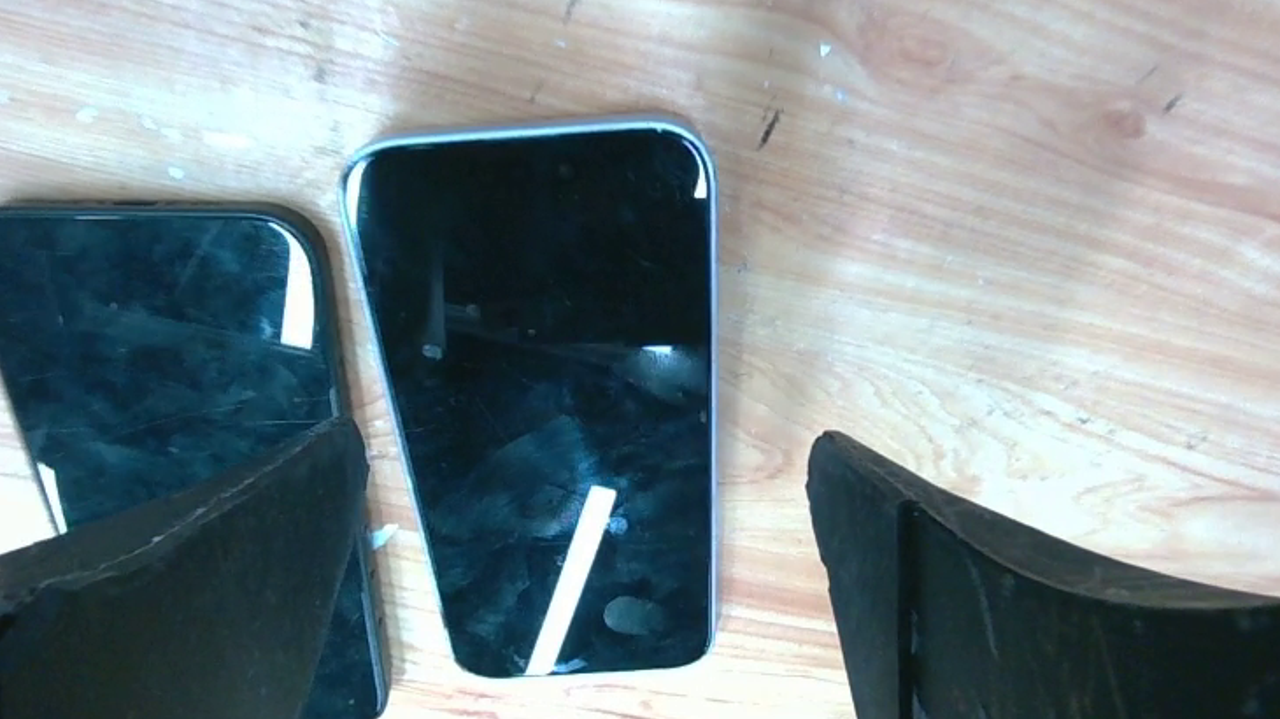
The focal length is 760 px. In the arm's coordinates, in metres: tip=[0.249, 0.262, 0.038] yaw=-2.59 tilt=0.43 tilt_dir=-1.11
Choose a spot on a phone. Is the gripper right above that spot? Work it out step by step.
Phone: at (530, 228)
Spot straight below the gripper: (583, 396)
Offset right in the picture ≈ -0.010 m
Offset up in the picture ≈ 0.038 m
Picture right, in the arm's axes = (cos(yaw), sin(yaw)) = (cos(-2.59), sin(-2.59)) = (-0.852, -0.524)
Picture up, in the arm's axes = (-sin(yaw), cos(yaw)) = (0.524, -0.852)
Move = offset right × picture right + offset up × picture up = -0.010 × (-0.852, -0.524) + 0.038 × (0.524, -0.852) = (0.028, -0.027) m
Target = tip + move = (0.249, 0.262) + (0.028, -0.027) = (0.277, 0.235) m
Length of the move = √(0.028² + (-0.027)²) = 0.039 m
Lined up (within 0.02 m)? 0.039 ≥ 0.02, so no
